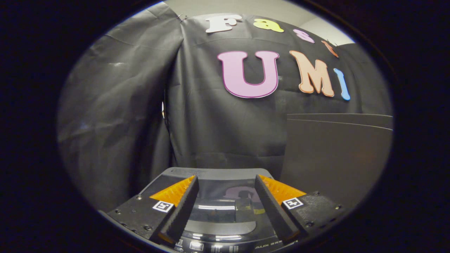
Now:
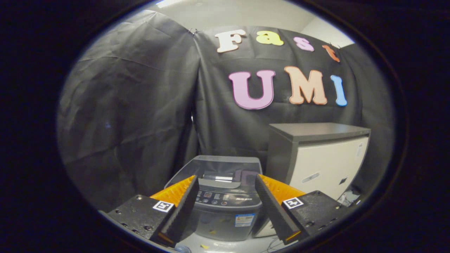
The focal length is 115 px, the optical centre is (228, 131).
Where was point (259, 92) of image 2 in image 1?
[260, 76]
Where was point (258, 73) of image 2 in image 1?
[257, 53]
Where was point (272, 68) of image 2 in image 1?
[274, 50]
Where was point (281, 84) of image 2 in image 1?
[285, 69]
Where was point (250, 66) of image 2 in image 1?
[246, 46]
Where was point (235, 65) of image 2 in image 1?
[227, 45]
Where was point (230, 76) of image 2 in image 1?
[219, 56]
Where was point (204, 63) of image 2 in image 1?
[187, 44]
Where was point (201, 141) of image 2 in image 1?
[176, 145]
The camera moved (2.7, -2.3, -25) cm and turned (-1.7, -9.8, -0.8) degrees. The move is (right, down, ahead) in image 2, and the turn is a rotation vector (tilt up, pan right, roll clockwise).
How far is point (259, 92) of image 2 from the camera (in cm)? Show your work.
In image 1: (260, 76)
Lens distortion: too large to triangulate
Estimated depth ~ 68.0 cm
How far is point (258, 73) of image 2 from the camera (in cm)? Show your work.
In image 1: (257, 53)
Lens distortion: too large to triangulate
Estimated depth ~ 64.7 cm
